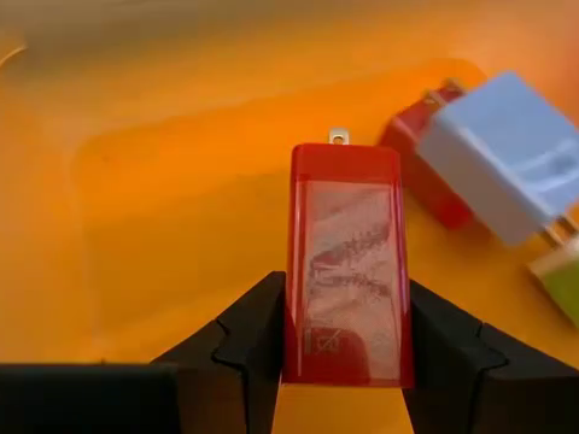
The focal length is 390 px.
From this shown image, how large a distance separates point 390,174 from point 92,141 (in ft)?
0.506

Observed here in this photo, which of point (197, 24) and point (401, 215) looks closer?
point (401, 215)

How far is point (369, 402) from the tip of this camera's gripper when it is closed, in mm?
68

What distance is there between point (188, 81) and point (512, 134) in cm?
14.6

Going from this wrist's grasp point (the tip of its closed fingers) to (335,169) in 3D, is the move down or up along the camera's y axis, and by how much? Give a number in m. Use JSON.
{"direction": "up", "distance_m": 0.031}

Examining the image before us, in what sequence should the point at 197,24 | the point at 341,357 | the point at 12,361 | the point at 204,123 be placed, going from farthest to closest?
the point at 204,123 → the point at 197,24 → the point at 12,361 → the point at 341,357

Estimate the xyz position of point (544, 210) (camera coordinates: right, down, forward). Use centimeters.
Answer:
(8.7, -0.2, 13.0)

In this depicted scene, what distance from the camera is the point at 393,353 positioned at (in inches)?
3.05

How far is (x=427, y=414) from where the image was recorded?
7.6 cm

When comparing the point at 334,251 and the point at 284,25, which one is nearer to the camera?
the point at 334,251

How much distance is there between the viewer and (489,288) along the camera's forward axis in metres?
0.174

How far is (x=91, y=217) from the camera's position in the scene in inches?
6.75

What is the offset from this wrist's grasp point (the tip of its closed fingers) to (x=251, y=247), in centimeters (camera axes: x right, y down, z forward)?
(-2.9, -0.7, 6.3)

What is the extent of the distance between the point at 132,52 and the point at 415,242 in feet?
0.494

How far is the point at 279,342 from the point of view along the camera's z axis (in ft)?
0.284

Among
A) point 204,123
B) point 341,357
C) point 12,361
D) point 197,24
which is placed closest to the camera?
point 341,357

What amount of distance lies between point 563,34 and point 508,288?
0.126 metres

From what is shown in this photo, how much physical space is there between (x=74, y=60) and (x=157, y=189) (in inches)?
2.41

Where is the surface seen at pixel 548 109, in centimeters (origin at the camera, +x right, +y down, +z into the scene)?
(10.2, -4.2, 15.0)

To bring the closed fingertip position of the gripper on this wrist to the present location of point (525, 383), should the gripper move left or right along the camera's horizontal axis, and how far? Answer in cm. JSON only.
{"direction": "right", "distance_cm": 1.7}

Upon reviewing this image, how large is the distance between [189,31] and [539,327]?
0.665ft

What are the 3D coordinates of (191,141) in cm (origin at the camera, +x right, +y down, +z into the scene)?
(-4.8, -3.7, 19.4)

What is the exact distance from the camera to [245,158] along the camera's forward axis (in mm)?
193

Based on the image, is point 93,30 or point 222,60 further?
point 222,60

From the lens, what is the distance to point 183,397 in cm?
3.8

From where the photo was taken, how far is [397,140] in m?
0.178

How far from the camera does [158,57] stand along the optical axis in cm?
17.5
